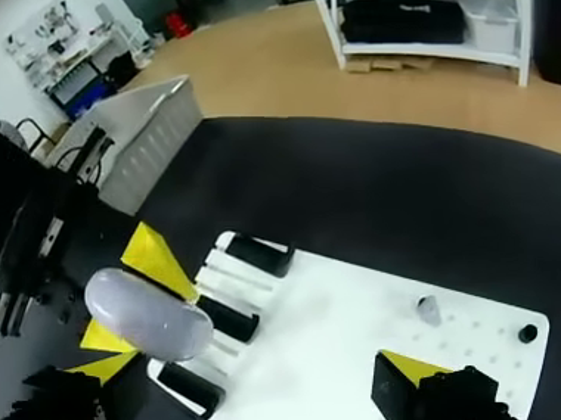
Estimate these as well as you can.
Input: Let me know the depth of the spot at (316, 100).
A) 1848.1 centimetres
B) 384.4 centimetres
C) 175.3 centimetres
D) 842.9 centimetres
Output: C) 175.3 centimetres
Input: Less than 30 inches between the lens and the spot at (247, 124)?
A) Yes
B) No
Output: A) Yes
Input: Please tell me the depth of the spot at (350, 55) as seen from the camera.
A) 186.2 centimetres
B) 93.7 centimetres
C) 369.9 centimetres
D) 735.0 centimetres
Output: A) 186.2 centimetres
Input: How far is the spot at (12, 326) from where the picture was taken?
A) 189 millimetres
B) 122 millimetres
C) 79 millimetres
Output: B) 122 millimetres
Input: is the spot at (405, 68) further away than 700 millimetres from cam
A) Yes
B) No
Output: A) Yes
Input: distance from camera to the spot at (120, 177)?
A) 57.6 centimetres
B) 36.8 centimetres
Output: B) 36.8 centimetres
